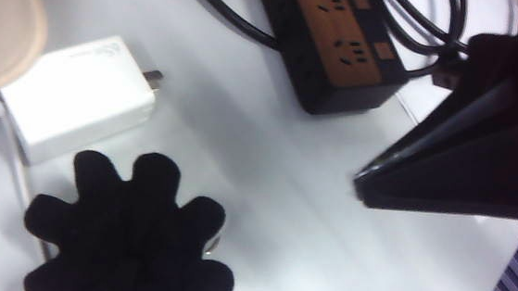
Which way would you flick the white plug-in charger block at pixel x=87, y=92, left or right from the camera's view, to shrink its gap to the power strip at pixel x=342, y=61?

right

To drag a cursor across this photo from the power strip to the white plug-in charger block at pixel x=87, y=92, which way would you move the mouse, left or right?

left

